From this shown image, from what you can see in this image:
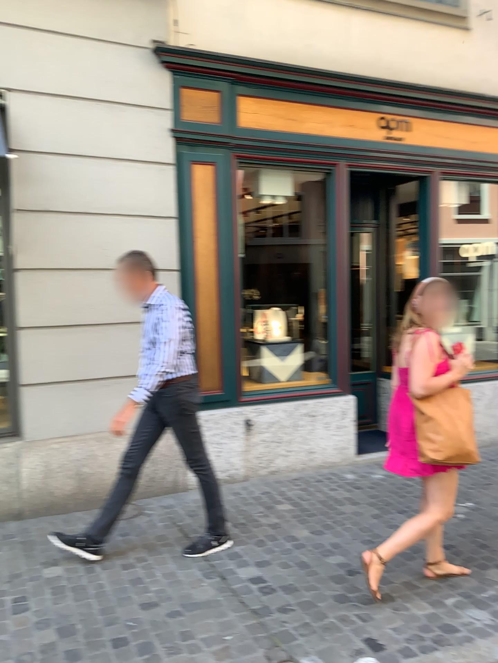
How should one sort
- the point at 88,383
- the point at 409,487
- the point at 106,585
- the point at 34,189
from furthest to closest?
the point at 409,487 → the point at 88,383 → the point at 34,189 → the point at 106,585

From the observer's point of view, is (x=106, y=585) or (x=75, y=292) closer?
(x=106, y=585)

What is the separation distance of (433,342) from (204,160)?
2.49m

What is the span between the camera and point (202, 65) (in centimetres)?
426

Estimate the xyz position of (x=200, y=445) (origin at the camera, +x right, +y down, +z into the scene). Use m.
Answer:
(-0.30, 0.70, 3.34)

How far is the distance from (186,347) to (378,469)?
2.57 metres

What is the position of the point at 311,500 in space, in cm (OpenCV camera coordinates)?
(46, 129, 420)

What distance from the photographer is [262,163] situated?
4.80 m

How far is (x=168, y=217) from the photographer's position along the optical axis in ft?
14.0

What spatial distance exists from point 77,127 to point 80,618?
3146mm

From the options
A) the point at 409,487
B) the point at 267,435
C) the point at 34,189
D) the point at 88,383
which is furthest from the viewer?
the point at 267,435

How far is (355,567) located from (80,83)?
3702 mm

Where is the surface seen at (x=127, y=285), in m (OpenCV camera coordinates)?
(-0.71, -0.26, 3.21)

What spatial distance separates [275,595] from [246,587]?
166 millimetres

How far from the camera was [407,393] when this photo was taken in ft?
9.15

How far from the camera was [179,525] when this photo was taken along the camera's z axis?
3.74 metres

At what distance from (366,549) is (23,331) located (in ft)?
8.84

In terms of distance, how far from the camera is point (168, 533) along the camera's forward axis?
11.9 ft

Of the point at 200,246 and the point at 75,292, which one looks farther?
the point at 200,246

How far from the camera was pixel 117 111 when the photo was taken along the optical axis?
160 inches

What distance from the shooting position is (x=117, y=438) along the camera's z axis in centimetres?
415

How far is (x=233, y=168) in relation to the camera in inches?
183

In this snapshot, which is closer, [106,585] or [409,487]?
[106,585]
